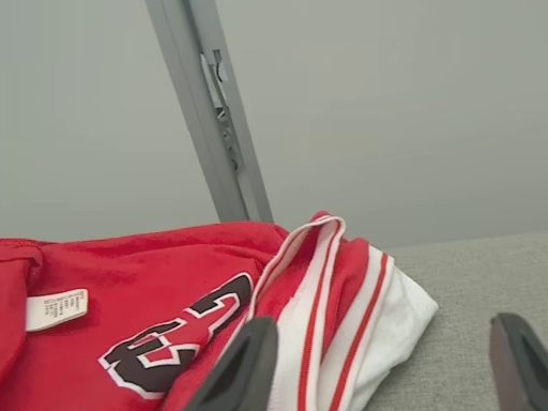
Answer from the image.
From the camera's viewpoint, the farther of the point at <541, 378> and the point at <182, 66> is the point at <182, 66>.
Going straight from the point at <182, 66> to the point at <32, 178> covers 26 cm.
The point at <458, 148> sits 62 cm from the camera.
Relative to the camera, the point at <314, 363> sits at a depth of 21 cm.
The camera sees the point at <32, 178> at a depth of 76 cm.
